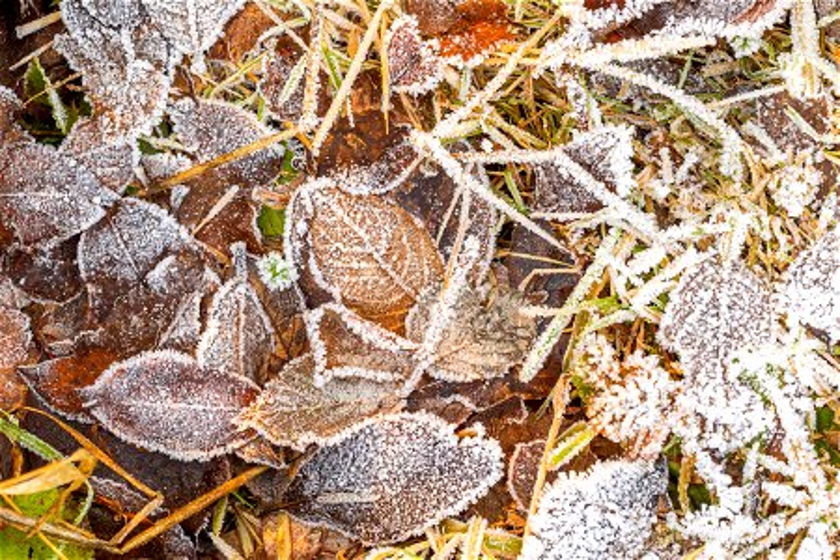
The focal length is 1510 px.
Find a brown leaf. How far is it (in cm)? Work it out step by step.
Position in the image: (172, 406)
Opposite edges: (83, 391), (251, 435)
Size in pixels = √((251 − 83)² + (435 − 391)²) = 174 px
Actual size ≈ 5.0 cm
Depth = focal length × actual size ÷ size in pixels = 1510 × 5.0 ÷ 174 = 43.4 cm
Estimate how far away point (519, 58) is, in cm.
44.4
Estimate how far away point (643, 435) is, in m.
0.441
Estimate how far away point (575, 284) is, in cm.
45.0
